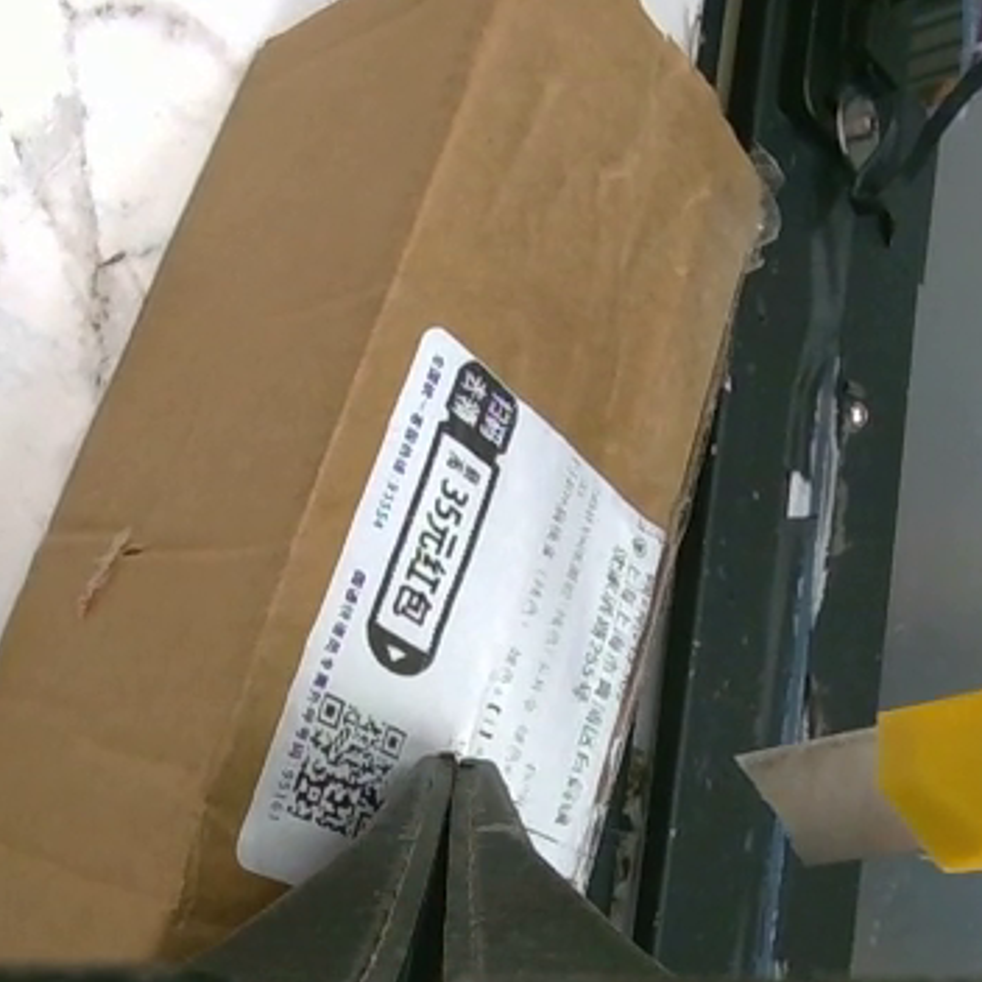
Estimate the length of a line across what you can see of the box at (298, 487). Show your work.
Actual size ~ 9.7 cm
Edge pixels: (104, 404), (634, 633)
Apparent size = sqrt((634 - 104)**2 + (633 - 404)**2) = 577 px
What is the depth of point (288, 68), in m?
0.194
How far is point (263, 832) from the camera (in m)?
0.129
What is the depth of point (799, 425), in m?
0.369
